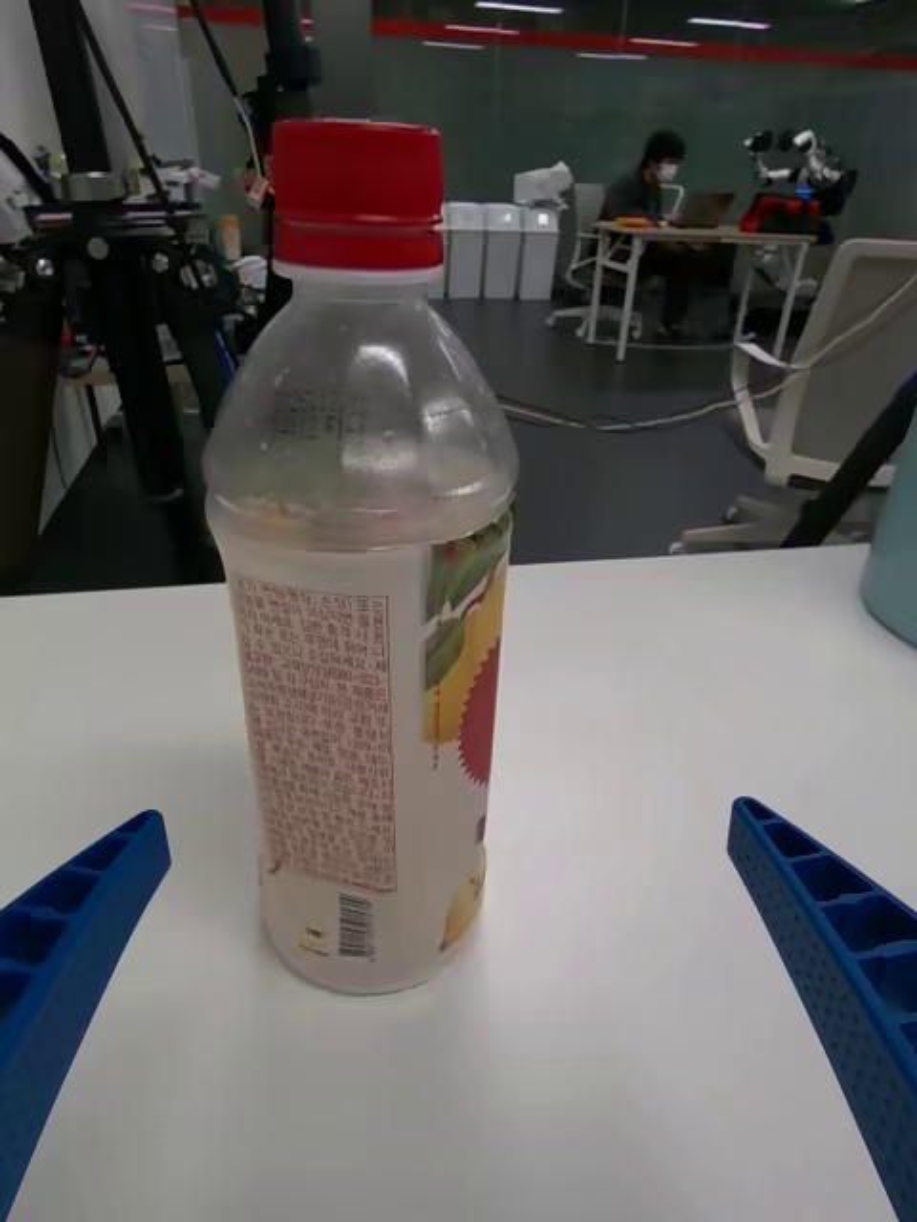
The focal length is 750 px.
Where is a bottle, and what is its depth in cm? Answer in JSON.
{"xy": [367, 573], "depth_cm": 14.1}
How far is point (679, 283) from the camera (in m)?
5.064
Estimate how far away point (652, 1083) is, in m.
0.189
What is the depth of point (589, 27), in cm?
567.4
